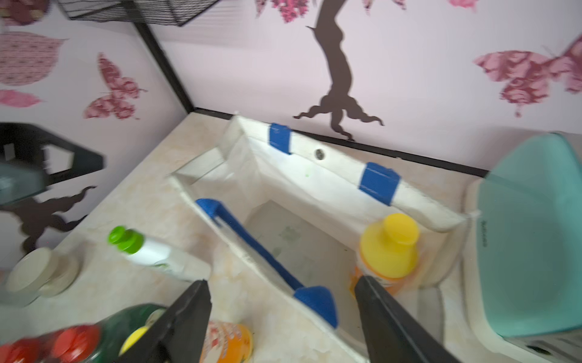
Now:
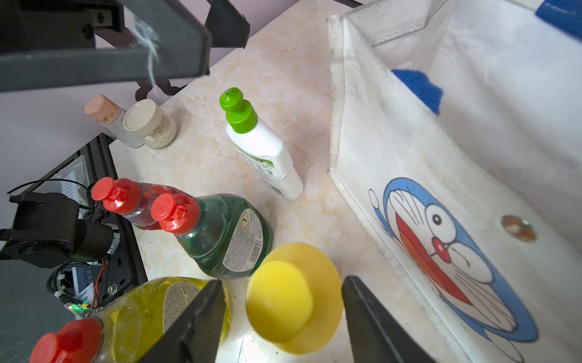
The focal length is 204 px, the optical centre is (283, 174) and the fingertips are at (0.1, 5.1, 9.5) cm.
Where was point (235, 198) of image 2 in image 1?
[138, 307]
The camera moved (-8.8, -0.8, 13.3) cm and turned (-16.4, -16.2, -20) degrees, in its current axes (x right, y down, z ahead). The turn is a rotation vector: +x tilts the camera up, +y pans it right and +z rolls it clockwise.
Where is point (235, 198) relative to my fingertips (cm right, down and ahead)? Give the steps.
Same point in image 1: (138, 307)
Lens distortion: small, but non-square pixels can throw off triangulation
Depth by eye ≈ 23.7 cm
Right of the camera ≈ -5.6 cm
Down from the camera ≈ 2.5 cm
From the fingertips = (right, down, depth) − fingertips = (-5.6, 2.5, 23.7) − (0.1, 5.1, 9.5) = (-5.7, -2.6, 14.2) cm
Between the fingers? no
